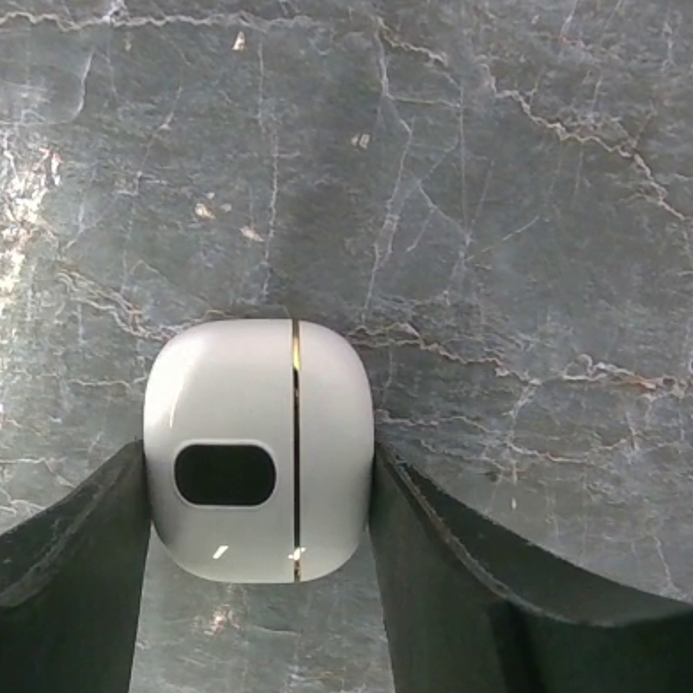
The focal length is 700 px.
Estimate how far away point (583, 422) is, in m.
0.150
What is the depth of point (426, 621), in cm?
9.3
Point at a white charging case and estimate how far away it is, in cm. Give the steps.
Position in the image: (259, 436)
Edge pixels: (258, 319), (258, 582)
Size in pixels = 582 - 319 = 263 px
True size ≈ 5.3 cm
Depth = focal length * true size / size in pixels = 700 * 5.3 / 263 = 14.1 cm
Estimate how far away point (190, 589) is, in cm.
16.0
